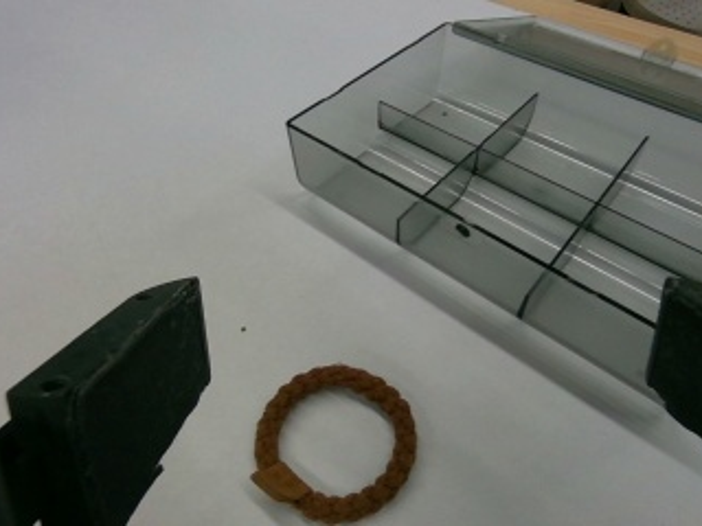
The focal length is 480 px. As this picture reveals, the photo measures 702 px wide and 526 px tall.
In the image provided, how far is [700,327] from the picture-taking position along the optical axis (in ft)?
0.245

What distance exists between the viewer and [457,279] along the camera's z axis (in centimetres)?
19.4

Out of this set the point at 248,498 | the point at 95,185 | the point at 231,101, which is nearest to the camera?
the point at 248,498

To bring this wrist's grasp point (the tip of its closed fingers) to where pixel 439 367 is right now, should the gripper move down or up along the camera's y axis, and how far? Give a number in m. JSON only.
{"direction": "down", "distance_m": 0.033}

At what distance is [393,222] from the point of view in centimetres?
19.7

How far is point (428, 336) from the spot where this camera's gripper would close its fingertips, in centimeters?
7.9

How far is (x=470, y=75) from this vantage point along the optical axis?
26.5cm

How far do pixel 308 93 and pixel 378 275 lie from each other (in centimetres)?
14.8

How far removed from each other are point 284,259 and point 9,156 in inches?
6.95

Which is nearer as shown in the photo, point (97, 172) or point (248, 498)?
point (248, 498)

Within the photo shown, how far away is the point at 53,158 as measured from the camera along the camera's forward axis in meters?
0.268

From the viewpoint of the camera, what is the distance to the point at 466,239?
168 millimetres

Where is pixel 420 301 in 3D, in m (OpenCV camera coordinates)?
(0.029, 0.016, 0.196)

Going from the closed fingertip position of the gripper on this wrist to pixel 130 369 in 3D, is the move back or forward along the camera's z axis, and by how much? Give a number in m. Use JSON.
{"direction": "back", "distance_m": 0.044}

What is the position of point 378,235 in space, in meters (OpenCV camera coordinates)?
(0.013, -0.013, 0.221)

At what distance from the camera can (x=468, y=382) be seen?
17.3cm

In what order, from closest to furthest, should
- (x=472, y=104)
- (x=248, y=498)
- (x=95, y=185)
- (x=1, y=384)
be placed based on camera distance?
(x=248, y=498), (x=1, y=384), (x=95, y=185), (x=472, y=104)

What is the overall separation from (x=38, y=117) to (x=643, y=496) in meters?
0.355

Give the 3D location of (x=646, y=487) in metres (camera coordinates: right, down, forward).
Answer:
(0.095, 0.073, 0.146)

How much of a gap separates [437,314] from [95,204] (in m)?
0.176

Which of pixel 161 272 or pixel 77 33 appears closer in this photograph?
pixel 161 272

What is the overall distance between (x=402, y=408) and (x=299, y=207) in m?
0.115

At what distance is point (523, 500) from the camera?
0.482ft

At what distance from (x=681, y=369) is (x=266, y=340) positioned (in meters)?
0.143

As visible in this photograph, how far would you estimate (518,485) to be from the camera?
150 mm

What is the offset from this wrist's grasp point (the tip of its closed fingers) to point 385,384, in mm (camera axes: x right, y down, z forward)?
(-4, 36, 56)
